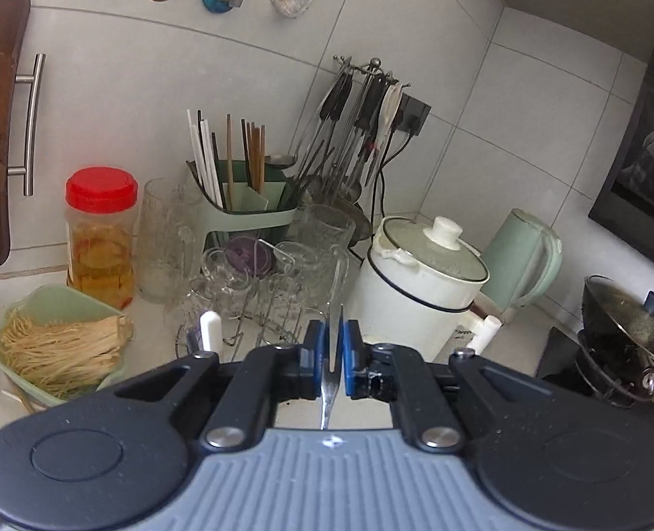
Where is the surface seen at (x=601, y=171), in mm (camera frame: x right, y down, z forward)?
(770, -253, 794)

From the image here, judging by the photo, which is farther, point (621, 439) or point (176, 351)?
point (176, 351)

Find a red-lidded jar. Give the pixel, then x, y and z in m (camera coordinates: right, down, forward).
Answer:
(100,235), at (-0.265, -0.032, 0.371)

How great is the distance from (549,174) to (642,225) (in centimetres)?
32.0

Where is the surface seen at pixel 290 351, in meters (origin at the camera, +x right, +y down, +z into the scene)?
(-0.011, 0.025, 0.105)

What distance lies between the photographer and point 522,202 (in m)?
0.971

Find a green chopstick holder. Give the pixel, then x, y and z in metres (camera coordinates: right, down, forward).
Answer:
[247, 201], at (-0.117, -0.094, 0.527)

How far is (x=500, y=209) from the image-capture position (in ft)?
3.351

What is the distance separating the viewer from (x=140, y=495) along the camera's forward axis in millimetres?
45

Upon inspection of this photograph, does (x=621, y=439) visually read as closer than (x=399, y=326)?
Yes

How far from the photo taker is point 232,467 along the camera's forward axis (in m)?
0.055

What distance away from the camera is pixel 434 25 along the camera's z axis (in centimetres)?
70.2

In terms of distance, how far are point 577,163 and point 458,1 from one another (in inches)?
21.83

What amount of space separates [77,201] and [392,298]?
0.410 meters

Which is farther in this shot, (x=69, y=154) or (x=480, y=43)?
(x=480, y=43)

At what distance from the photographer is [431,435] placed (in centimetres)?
6.3

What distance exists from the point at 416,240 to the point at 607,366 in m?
0.512

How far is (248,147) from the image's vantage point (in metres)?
0.491

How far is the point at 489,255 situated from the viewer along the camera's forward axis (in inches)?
31.54
